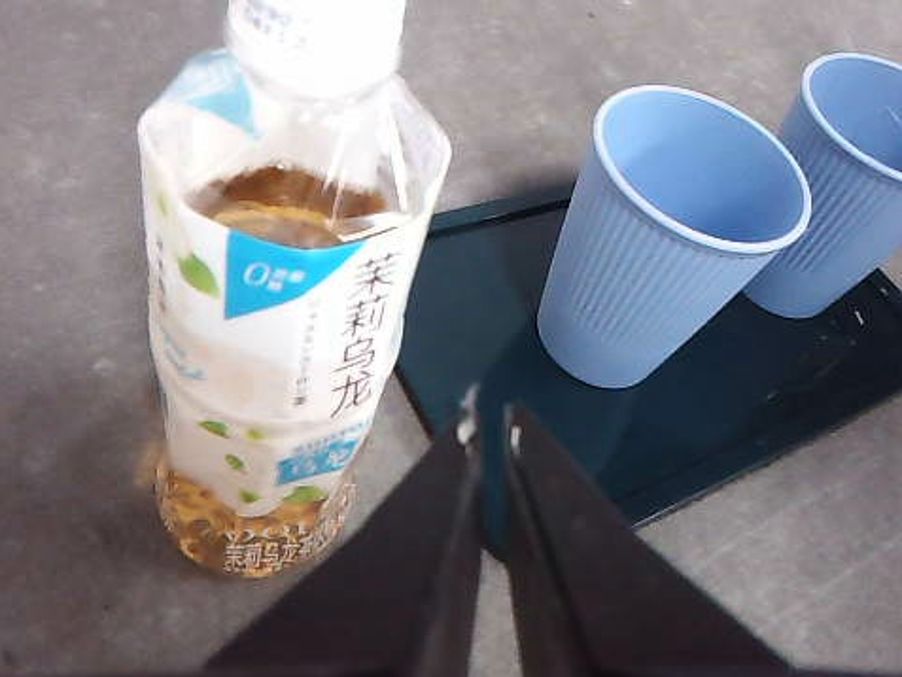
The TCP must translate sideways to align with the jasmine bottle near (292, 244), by 1.5 in to the left.
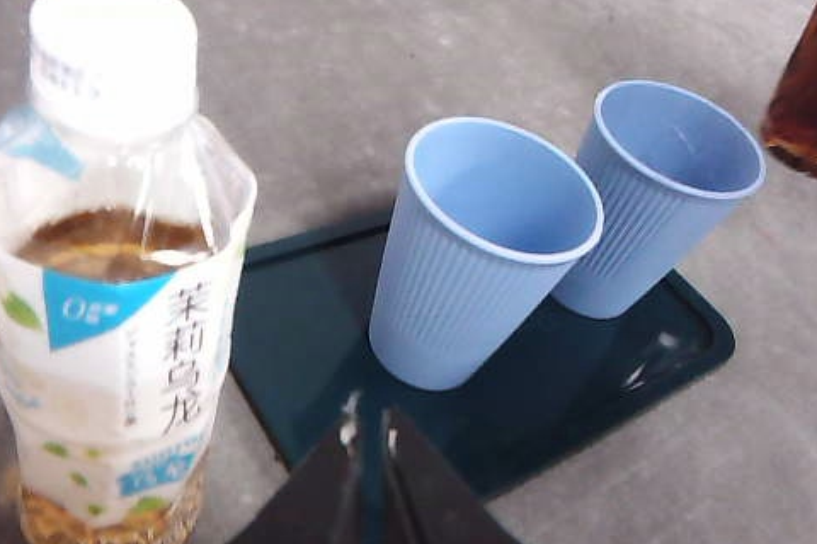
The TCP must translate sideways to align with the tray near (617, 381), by 4.9 in to the right.
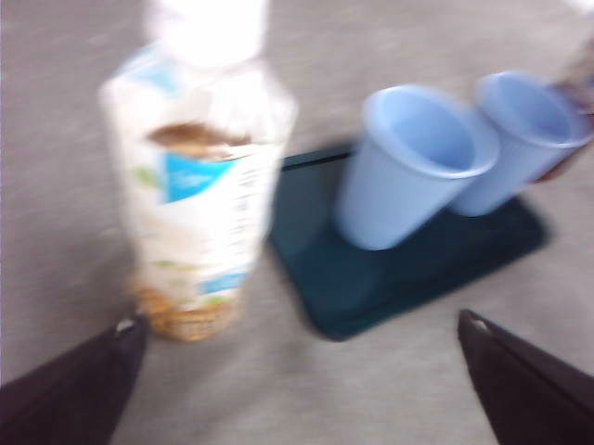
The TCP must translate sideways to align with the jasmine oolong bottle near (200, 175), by 1.4 in to the left.
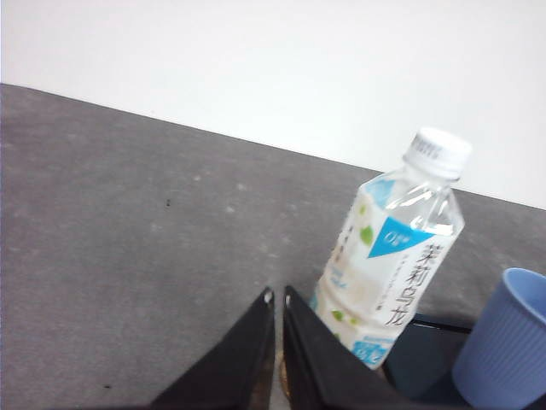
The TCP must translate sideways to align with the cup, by 6.8 in to the right.
